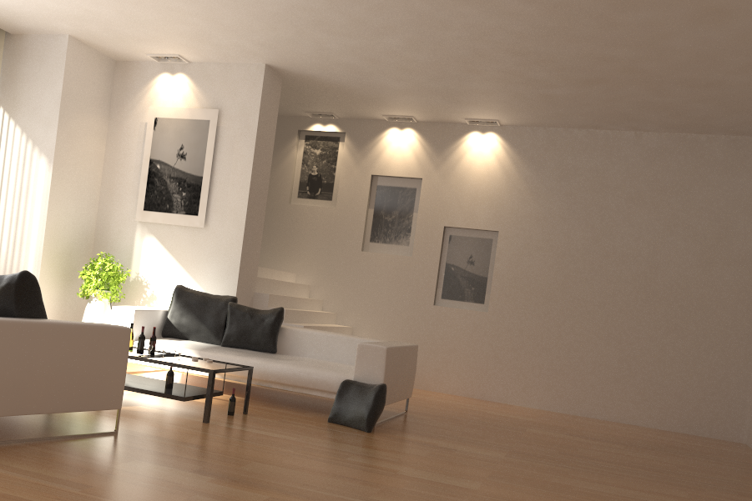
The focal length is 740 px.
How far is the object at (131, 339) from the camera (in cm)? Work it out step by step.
Endpoints: (133, 323), (130, 351)
Real size ≈ 25.1 cm
Apparent size = √((133 − 130)² + (351 − 323)²) = 28 px
Depth = focal length × real size / apparent size = 740 × 25.1 / 28 = 663.4 cm
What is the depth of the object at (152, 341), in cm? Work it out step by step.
Endpoints: (154, 327), (151, 356)
Real size ≈ 25.4 cm
Apparent size = √((154 − 151)² + (356 − 327)²) = 29 px
Depth = focal length × real size / apparent size = 740 × 25.4 / 29 = 648.1 cm
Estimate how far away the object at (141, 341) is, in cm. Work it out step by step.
Endpoints: (143, 326), (139, 354)
Real size ≈ 24.6 cm
Apparent size = √((143 − 139)² + (354 − 326)²) = 28 px
Depth = focal length × real size / apparent size = 740 × 24.6 / 28 = 650.1 cm
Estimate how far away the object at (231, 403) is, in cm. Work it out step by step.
Endpoints: (233, 388), (230, 415)
Real size ≈ 24.0 cm
Apparent size = √((233 − 230)² + (415 − 388)²) = 27 px
Depth = focal length × real size / apparent size = 740 × 24.0 / 27 = 657.8 cm
